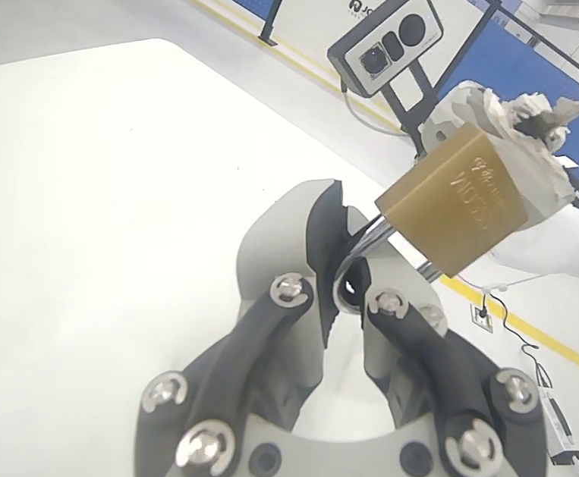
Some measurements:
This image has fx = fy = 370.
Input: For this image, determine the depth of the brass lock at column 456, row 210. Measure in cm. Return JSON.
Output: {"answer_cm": 10.9}
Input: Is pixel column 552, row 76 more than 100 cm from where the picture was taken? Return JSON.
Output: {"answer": true}
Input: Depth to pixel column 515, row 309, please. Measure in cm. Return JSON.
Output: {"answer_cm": 185.3}
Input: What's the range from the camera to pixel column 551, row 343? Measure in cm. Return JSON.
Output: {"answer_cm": 174.1}
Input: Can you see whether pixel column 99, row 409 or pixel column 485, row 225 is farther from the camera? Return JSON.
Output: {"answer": "pixel column 99, row 409"}
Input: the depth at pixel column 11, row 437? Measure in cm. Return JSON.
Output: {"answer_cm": 23.1}
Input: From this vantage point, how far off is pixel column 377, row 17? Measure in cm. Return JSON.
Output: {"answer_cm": 20.7}
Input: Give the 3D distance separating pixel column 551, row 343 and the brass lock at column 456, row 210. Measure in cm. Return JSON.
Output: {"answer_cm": 217.8}
